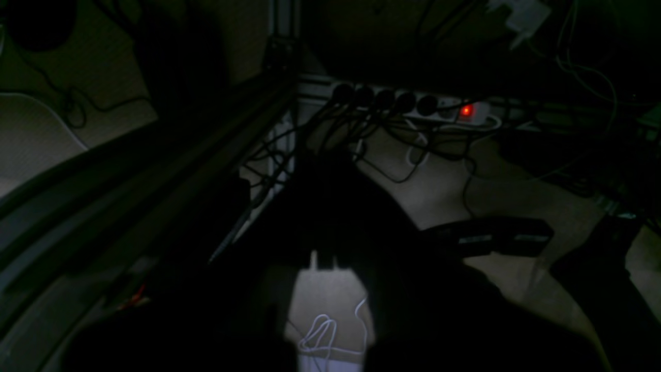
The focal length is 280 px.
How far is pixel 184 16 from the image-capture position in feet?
1.861

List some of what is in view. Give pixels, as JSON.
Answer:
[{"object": "power strip", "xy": [419, 105]}]
